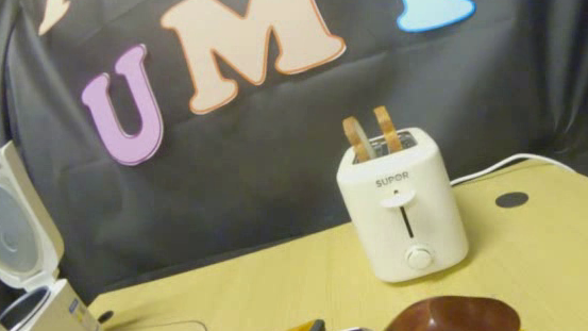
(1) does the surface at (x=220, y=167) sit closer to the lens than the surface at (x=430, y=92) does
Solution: No.
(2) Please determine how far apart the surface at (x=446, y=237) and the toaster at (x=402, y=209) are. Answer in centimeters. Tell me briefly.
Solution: Just about 6.3 cm.
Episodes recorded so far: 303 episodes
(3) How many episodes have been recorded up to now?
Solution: So far, 303 episodes have been recorded.
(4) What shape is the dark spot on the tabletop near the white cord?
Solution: Oval
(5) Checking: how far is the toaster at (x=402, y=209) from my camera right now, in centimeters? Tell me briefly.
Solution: I'd estimate 33.2 cm.
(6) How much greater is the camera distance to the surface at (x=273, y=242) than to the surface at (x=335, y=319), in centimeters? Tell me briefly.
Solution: The gap is 43.0 cm.
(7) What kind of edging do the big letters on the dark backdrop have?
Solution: a darker outline
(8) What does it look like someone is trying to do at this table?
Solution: It looks like bread is being toasted or handled at the toaster.
